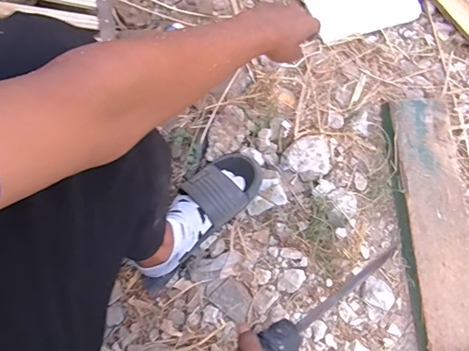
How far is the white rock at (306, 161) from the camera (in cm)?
70.1
